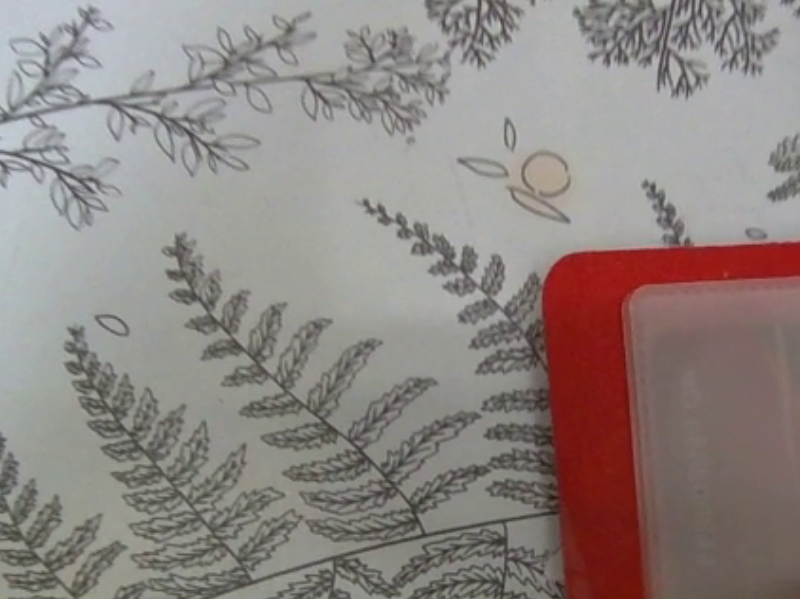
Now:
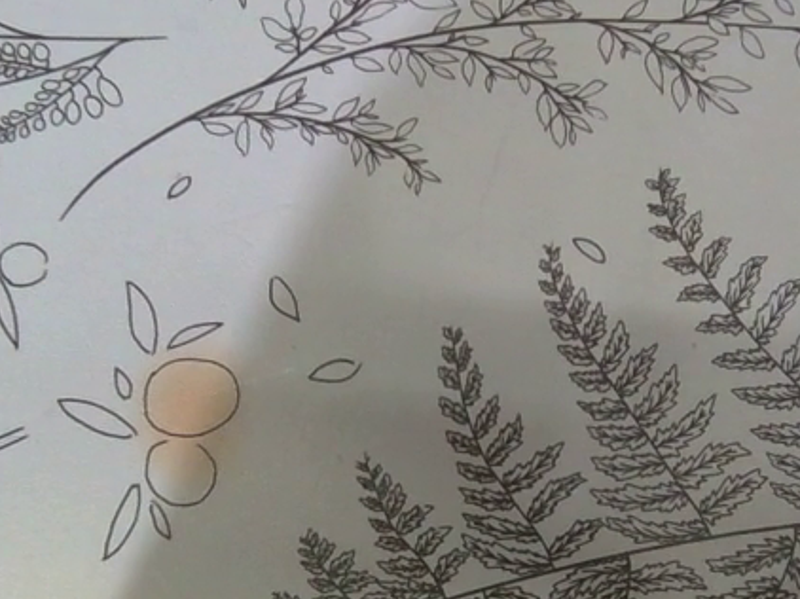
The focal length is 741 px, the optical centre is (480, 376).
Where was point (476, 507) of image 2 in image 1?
[22, 590]
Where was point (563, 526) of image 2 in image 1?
[108, 594]
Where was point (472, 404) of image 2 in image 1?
[10, 492]
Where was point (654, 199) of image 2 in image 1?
[172, 265]
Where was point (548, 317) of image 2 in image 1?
[77, 396]
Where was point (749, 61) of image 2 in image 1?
[257, 116]
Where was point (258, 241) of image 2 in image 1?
out of view
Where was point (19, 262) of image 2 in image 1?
out of view
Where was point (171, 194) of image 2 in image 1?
out of view
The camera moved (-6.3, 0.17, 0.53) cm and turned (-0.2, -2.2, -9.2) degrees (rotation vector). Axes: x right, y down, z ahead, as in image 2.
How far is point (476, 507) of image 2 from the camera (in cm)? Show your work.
In image 1: (22, 590)
Lens distortion: small
With the camera's turn undone = (22, 590) rotated by (0.2, 2.2, 9.2) degrees = (34, 510)
Parallax in x = 34 - 476 = -442 px
Pixels from centre = 34 - 480 = -446 px
Depth = (focal length × move right - pixels from centre × move ahead) / parallax = (741 × (-6.3) - (-446) × 0.53) / (-442) = (-4668.3 - (-236.38)) / (-442) = -4431.92 / (-442) = 10.0 cm
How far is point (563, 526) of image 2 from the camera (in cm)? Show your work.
In image 1: (108, 594)
Lens distortion: small
With the camera's turn undone = (108, 594) rotated by (0.2, 2.2, 9.2) degrees = (114, 528)
Parallax in x = 114 - 563 = -449 px
Pixels from centre = 114 - 480 = -366 px
Depth = (focal length × move right - pixels from centre × move ahead) / parallax = (741 × (-6.3) - (-366) × 0.53) / (-449) = (-4668.3 - (-193.98)) / (-449) = -4474.32 / (-449) = 10.0 cm
